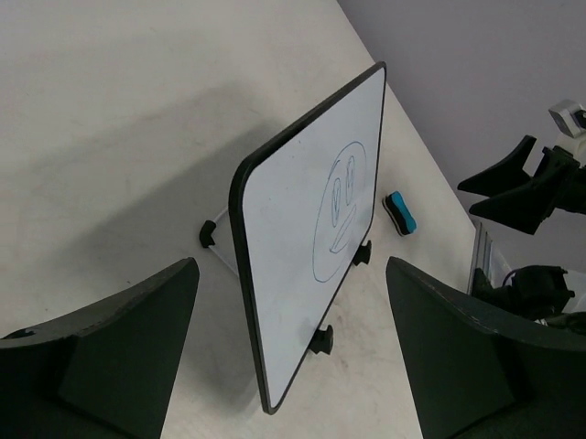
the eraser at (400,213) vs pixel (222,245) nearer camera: Pixel (222,245)
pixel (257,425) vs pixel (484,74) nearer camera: Pixel (257,425)
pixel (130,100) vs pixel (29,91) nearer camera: Pixel (29,91)
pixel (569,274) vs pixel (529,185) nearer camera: Pixel (529,185)
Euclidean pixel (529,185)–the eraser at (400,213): 0.19 metres
